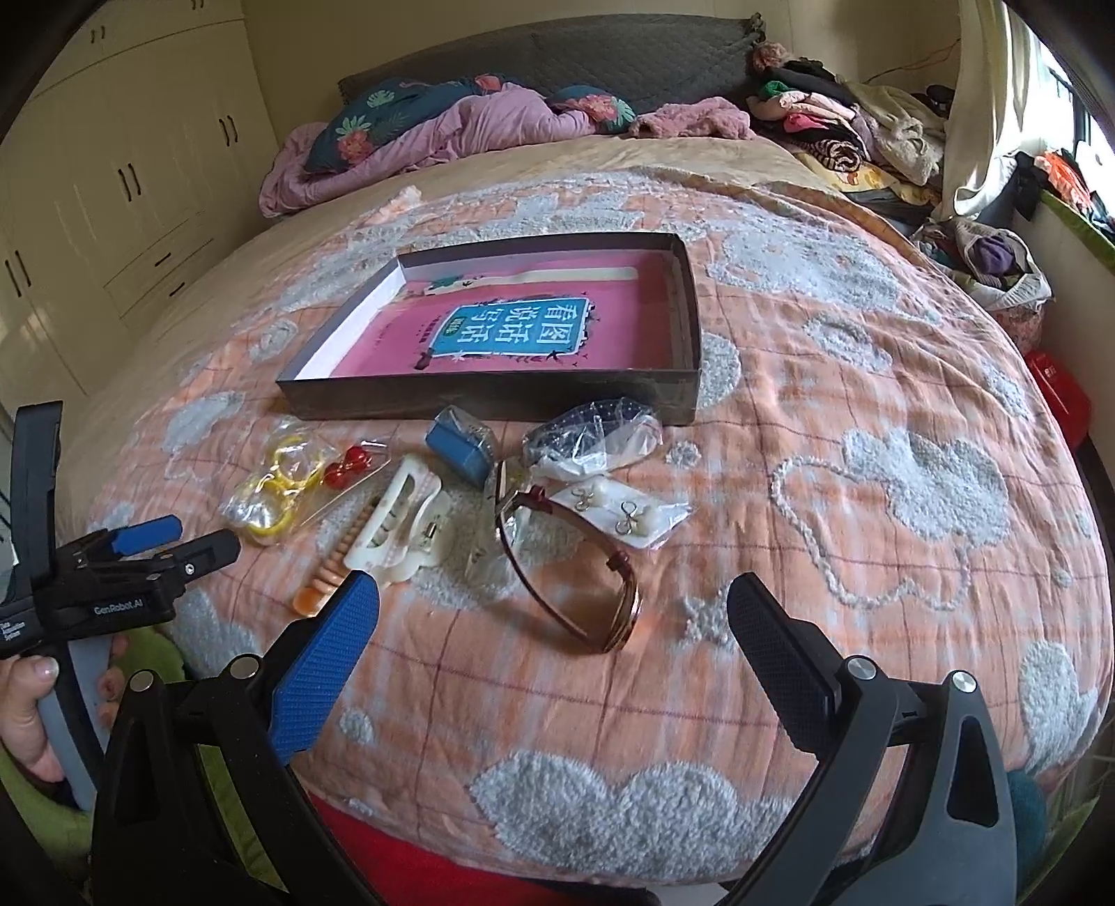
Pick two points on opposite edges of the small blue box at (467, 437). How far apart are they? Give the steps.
Physical span ≈ 2.8 cm
Opposite edges: (451, 467), (478, 420)
Span in pixels = √((478 − 451)² + (467 − 420)²) = 54 px
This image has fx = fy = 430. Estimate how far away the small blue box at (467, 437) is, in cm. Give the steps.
Distance from the camera = focal length × physical span / span in pixels = 430 × 2.8 / 54 = 22.3 cm
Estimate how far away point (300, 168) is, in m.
1.159
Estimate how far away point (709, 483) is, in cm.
21.9
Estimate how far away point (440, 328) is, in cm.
34.9
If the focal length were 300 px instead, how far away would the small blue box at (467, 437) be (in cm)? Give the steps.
Distance from the camera = focal length × physical span / span in pixels = 300 × 2.8 / 54 = 15.6 cm
